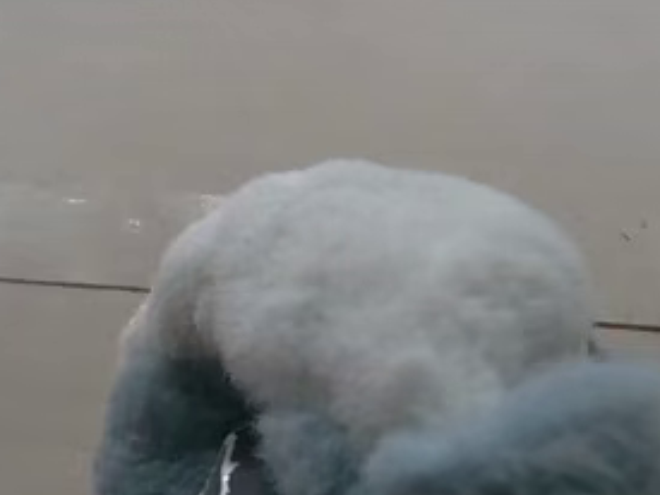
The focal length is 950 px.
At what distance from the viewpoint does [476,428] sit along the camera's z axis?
0.062m

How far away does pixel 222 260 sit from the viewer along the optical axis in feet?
0.279

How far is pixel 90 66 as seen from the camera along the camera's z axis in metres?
0.198

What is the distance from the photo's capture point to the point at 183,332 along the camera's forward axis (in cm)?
9.0

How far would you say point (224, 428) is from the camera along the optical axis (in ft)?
0.297

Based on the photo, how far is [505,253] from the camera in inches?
2.94

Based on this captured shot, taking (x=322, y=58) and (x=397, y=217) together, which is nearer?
(x=397, y=217)

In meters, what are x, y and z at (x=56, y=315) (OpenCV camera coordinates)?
(-0.045, 0.011, 0.154)

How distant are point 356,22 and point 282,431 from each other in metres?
0.159

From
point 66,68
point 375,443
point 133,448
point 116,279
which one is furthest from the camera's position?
point 66,68

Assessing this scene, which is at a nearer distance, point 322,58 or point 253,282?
point 253,282

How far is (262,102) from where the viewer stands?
195mm

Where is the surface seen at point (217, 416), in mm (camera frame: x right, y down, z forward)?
(-11, 16, 91)

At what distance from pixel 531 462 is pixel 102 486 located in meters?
0.055

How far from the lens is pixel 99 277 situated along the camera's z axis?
0.161m

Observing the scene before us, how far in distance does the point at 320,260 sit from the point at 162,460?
0.032 meters

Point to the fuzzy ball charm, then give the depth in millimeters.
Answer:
[402,373], 67 millimeters
